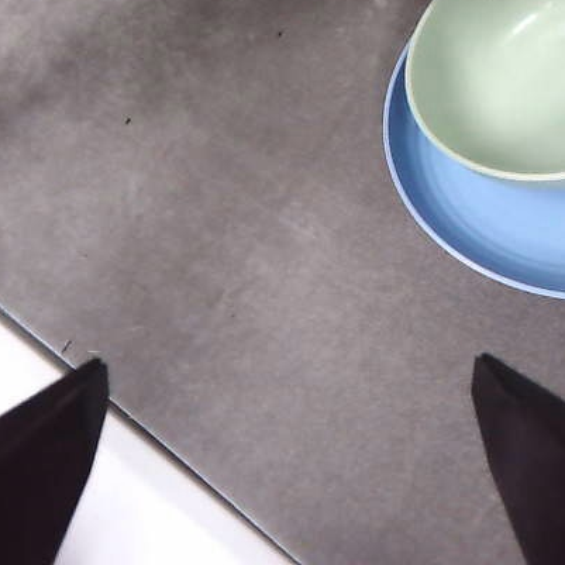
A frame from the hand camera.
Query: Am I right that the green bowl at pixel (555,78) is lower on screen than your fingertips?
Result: No.
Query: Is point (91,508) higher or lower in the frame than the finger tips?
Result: Point (91,508) is lower in the frame.
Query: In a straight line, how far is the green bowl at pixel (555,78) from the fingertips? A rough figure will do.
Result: My estimate: 12 in.
